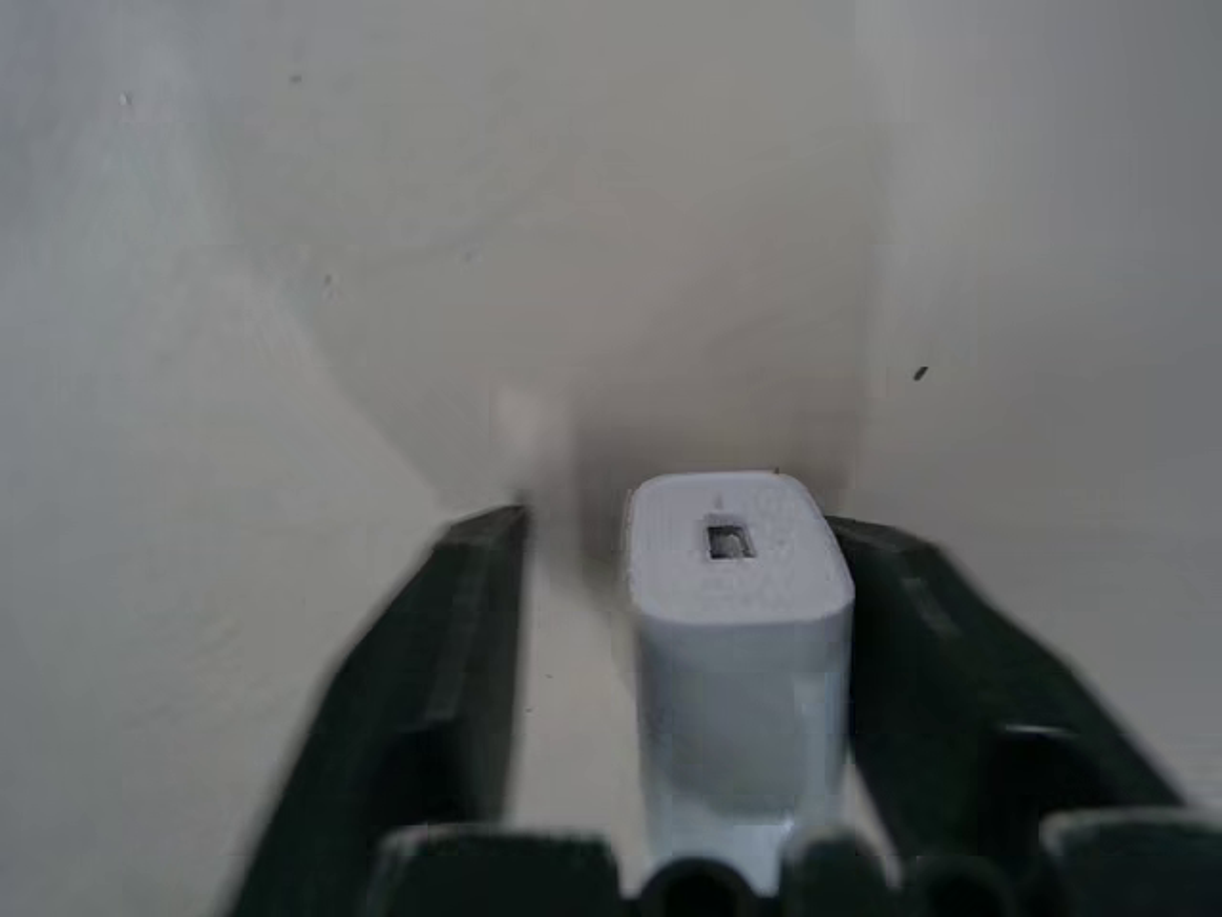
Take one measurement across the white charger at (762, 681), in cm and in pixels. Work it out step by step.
True size ~ 2.3 cm
Edges: (636, 687), (848, 677)
Size in pixels = sqrt((848 - 636)**2 + (687 - 677)**2) = 212 px
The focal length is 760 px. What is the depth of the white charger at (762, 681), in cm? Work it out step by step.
Distance from the camera = focal length * true size / size in pixels = 760 * 2.3 / 212 = 8.2 cm
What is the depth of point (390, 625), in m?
0.071
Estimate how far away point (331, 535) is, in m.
0.111
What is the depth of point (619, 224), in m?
0.094
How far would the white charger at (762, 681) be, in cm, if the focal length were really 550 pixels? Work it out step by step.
Distance from the camera = focal length * true size / size in pixels = 550 * 2.3 / 212 = 6.0 cm
